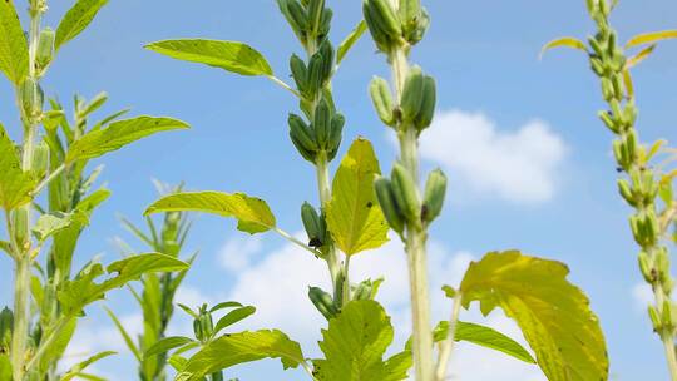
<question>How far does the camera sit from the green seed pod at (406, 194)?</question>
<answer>The camera is 17 inches from the green seed pod at (406, 194).</answer>
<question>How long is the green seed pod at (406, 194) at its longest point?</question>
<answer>1 inch or so.</answer>
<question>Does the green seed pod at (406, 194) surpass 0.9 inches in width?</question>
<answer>Nope.</answer>
